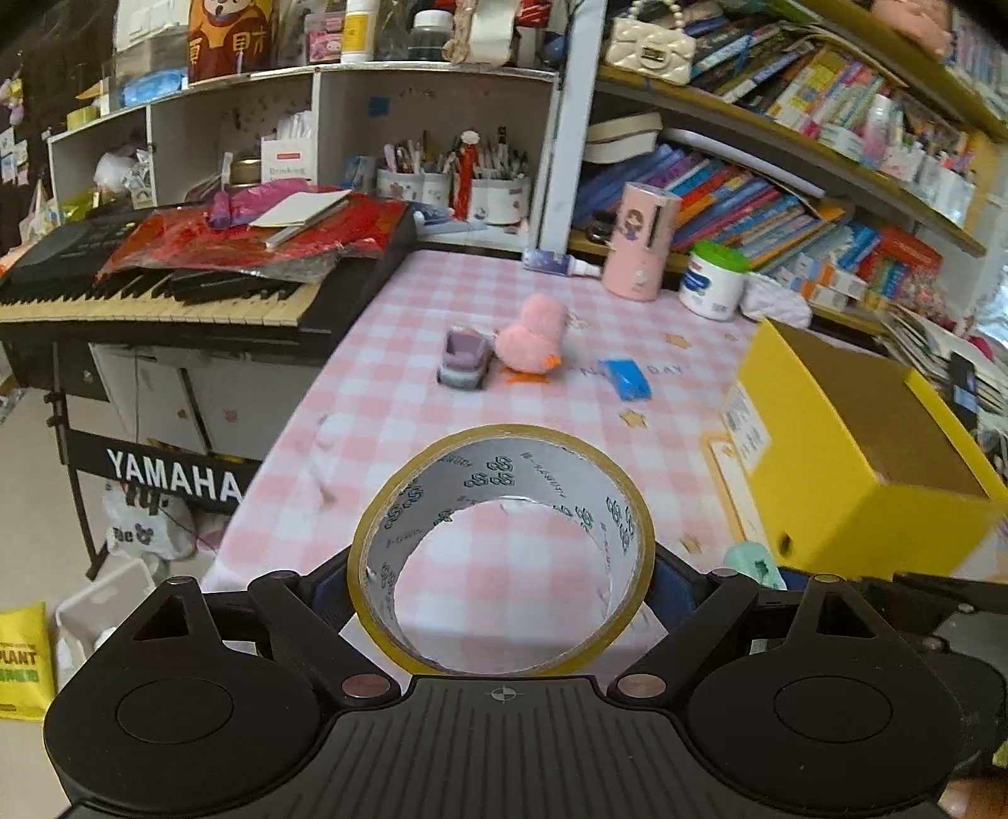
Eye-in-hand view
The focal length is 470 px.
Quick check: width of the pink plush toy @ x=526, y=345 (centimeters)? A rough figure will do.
5 centimeters

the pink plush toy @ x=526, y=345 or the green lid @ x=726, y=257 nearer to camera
the pink plush toy

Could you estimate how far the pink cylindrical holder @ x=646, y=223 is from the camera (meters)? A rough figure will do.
0.57 meters

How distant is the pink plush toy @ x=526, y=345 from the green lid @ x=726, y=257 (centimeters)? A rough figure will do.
41 centimeters

